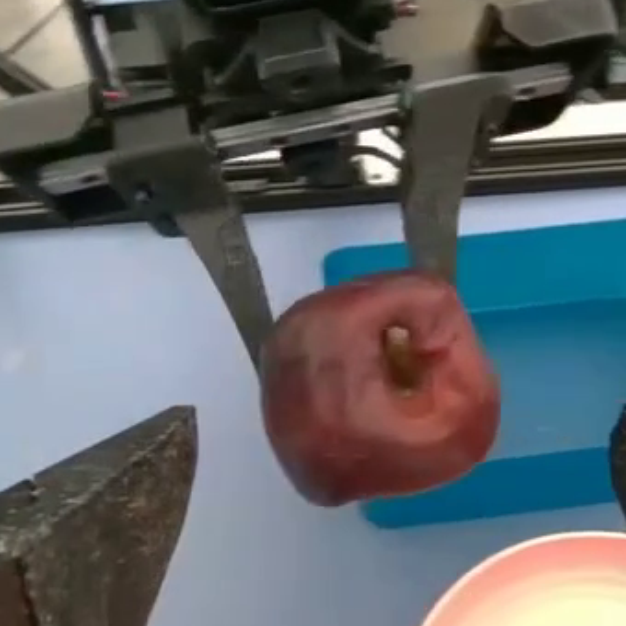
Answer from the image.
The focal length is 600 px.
Wrist camera up/down from the gripper's centerline toward the pink plate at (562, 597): down
the blue bin at (615, 321) lateral offset from the gripper axis (inches; use signs: + is right): 7.5
forward TCP travel left to the pink plate (inches): 4.6
fingertips → the dark-red fruit (inches): 1.1
the pink plate side-to-side offset from the gripper axis (inches; use signs: + is right): 3.6
